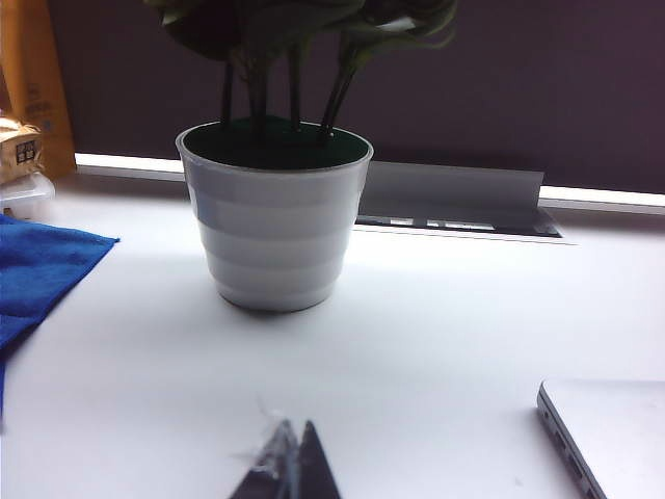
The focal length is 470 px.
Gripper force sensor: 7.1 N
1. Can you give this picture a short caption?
A potted plant stands on a white surface near a blue cloth.
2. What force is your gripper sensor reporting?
7.1 N
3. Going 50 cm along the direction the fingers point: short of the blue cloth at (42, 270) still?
no
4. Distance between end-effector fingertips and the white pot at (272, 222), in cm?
26.2 cm
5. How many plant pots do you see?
There is one plant pot.
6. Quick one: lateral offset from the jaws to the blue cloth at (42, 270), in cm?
left: 26.2 cm
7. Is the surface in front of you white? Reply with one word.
Yes
